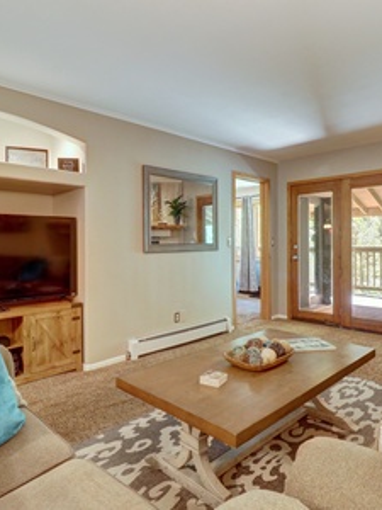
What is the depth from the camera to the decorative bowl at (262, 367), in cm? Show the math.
Opposite edges: (223, 355), (292, 355)
Actual size across the view ≈ 37.7 cm
Size in pixels = 292 − 223 = 69 px
Focal length ≈ 350 px
Depth = focal length × actual size ÷ size in pixels = 350 × 37.7 ÷ 69 = 191.2 cm
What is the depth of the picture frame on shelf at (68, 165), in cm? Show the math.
Opposite edges: (57, 164), (80, 165)
Actual size across the view ≈ 21.2 cm
Size in pixels = √((80 − 57)² + (165 − 164)²) = 23 px
Depth = focal length × actual size ÷ size in pixels = 350 × 21.2 ÷ 23 = 322.6 cm
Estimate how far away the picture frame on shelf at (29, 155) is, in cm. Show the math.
Opposite edges: (5, 154), (48, 159)
Actual size across the view ≈ 39.7 cm
Size in pixels = √((48 − 5)² + (159 − 154)²) = 43 px
Depth = focal length × actual size ÷ size in pixels = 350 × 39.7 ÷ 43 = 323.1 cm
